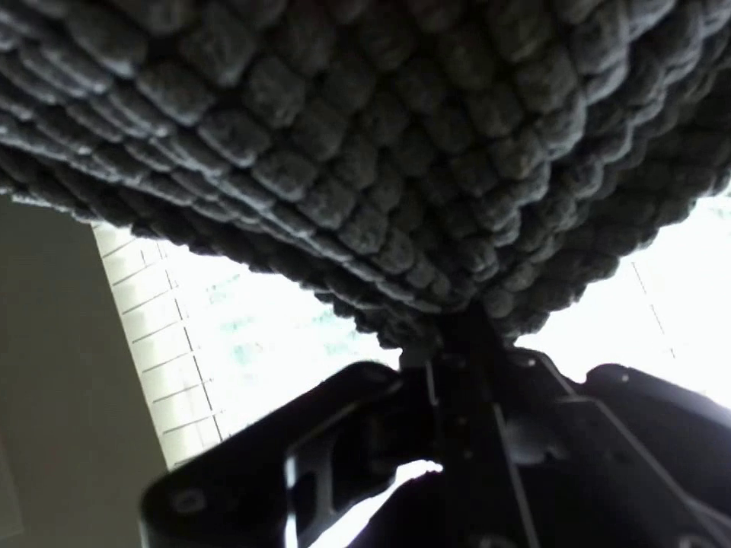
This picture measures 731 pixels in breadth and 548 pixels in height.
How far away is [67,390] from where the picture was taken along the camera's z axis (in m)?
0.782

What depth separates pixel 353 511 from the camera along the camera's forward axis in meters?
0.120

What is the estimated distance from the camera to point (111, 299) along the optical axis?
743mm

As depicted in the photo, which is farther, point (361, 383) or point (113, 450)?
point (113, 450)

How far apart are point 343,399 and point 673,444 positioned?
64mm

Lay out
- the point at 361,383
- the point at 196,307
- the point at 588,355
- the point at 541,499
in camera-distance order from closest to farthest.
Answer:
the point at 541,499 < the point at 361,383 < the point at 588,355 < the point at 196,307

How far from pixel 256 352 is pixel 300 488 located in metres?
0.636

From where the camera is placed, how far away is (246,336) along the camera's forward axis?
2.367ft

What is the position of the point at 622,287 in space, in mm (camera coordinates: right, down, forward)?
(246, 13, 542)

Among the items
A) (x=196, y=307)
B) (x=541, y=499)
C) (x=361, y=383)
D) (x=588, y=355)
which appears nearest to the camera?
(x=541, y=499)

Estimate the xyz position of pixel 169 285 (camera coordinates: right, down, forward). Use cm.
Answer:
(-26.4, 1.6, 74.4)

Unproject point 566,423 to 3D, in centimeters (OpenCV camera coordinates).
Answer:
(3.5, 2.6, 9.8)

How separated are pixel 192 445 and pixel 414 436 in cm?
68.5

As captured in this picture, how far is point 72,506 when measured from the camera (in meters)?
0.790

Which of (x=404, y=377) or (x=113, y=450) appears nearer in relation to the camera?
(x=404, y=377)

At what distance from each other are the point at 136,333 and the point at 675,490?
2.468 feet

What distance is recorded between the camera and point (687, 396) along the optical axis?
11.4cm

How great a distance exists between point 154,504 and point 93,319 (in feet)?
2.485

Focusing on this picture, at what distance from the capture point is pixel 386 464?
0.124 metres

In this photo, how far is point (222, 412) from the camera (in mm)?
732

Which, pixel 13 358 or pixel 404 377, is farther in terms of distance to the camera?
pixel 13 358

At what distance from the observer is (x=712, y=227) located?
514 mm

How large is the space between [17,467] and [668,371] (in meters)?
0.883
